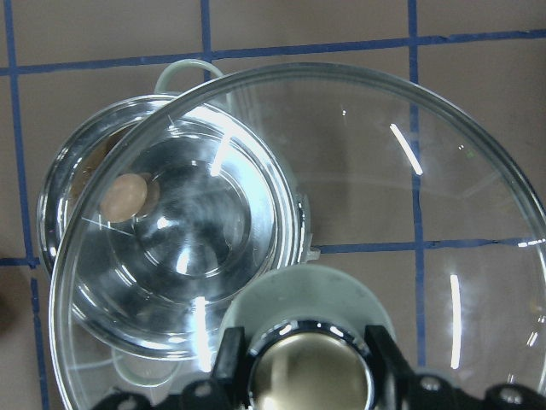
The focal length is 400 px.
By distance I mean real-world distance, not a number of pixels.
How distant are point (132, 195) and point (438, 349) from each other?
39.9 cm

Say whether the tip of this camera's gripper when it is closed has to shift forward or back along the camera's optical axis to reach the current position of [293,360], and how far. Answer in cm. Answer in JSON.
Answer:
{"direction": "back", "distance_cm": 2.8}

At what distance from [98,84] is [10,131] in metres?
0.128

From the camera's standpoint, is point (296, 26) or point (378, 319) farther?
point (296, 26)

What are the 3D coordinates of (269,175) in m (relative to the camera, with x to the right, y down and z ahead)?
(-0.005, -0.025, 0.334)

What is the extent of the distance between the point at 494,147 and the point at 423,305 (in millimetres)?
328

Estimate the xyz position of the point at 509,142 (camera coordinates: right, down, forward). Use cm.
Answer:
(27.3, -7.3, 46.0)

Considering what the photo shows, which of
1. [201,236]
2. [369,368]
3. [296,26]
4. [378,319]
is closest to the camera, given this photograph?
[369,368]

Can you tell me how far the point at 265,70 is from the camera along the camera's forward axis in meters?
0.208

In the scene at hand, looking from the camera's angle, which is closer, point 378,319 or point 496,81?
point 378,319

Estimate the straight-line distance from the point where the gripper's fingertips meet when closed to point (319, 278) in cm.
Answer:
2.8

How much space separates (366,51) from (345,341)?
0.406 m

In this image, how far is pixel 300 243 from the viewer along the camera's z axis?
1.151 feet

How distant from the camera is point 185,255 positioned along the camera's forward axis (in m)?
0.433

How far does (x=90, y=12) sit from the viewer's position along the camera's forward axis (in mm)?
478

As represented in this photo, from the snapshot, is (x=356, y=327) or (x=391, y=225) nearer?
(x=356, y=327)

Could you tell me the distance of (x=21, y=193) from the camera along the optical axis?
0.498 m

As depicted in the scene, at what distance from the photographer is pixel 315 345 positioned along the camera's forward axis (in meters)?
0.132

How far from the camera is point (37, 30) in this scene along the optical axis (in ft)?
1.584

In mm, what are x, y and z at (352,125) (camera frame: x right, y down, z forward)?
(91, -93, 463)

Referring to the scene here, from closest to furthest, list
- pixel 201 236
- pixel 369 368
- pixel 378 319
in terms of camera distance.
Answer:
1. pixel 369 368
2. pixel 378 319
3. pixel 201 236

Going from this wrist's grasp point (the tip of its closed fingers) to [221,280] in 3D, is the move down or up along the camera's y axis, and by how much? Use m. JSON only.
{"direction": "down", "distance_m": 0.025}

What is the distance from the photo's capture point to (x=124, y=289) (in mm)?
419

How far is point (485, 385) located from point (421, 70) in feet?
1.264

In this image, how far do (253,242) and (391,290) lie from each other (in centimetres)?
18.6

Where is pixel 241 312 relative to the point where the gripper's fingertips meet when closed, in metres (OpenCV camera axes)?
(-0.025, -0.014, 0.001)

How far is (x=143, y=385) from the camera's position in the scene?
1.213ft
